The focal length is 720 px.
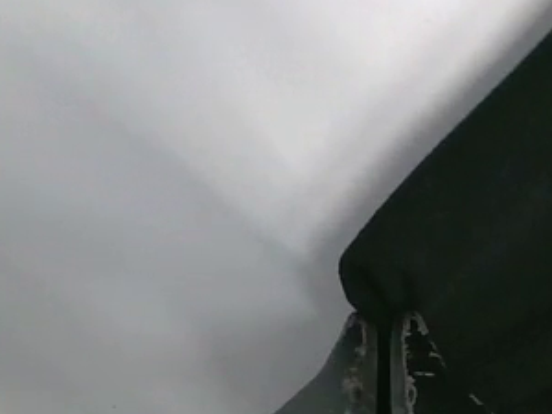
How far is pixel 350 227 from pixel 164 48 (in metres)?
0.048

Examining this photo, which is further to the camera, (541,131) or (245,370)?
(245,370)

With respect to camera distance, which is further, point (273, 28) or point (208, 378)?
point (208, 378)

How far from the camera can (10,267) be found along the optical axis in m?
0.160

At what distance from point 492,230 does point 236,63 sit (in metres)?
0.058

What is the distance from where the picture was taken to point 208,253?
151mm

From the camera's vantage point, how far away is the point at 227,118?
0.141 metres

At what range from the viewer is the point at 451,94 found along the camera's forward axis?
132 mm

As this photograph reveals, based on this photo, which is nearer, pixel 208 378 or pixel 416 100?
pixel 416 100

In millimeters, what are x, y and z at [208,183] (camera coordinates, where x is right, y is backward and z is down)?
(-13, -146, -5)

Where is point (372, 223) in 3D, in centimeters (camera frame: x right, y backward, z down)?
(1.9, -14.2, 0.3)

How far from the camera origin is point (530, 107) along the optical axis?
12.9 centimetres

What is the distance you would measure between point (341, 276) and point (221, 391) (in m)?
0.041

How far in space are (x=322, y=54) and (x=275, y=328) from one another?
0.059 metres

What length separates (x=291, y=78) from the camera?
13.6 centimetres

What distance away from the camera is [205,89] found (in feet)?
0.458

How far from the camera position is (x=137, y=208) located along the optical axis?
0.150 m

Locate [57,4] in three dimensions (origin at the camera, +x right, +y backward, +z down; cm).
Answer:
(-3.8, -13.8, -3.6)

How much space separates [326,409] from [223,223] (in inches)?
2.45

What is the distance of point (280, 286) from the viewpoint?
0.498ft

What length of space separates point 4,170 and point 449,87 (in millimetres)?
88
